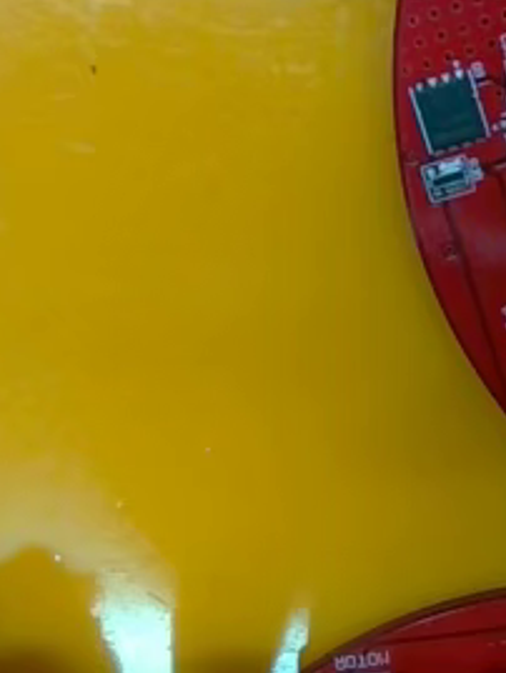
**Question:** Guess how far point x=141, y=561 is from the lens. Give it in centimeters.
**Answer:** That's 11.1 cm.

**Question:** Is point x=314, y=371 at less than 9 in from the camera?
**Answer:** yes

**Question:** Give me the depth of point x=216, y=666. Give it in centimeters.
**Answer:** I'd estimate 11.4 cm.

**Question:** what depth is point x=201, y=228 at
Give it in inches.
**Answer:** I'd say 3.8 in.

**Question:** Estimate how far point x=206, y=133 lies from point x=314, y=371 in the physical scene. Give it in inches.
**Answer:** That's roughly 1.0 in.

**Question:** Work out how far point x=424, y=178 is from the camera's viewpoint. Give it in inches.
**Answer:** Close to 3.6 in.

